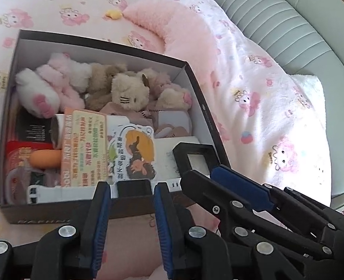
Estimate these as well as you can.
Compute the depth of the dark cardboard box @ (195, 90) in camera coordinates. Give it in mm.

391 millimeters

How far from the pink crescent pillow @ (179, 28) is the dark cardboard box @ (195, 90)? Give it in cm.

23.8 centimeters

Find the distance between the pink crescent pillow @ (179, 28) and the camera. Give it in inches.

20.7 inches

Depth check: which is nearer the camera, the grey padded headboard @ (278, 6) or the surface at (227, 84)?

The surface at (227, 84)

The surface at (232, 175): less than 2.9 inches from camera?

No

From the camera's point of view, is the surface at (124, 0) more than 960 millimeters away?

No

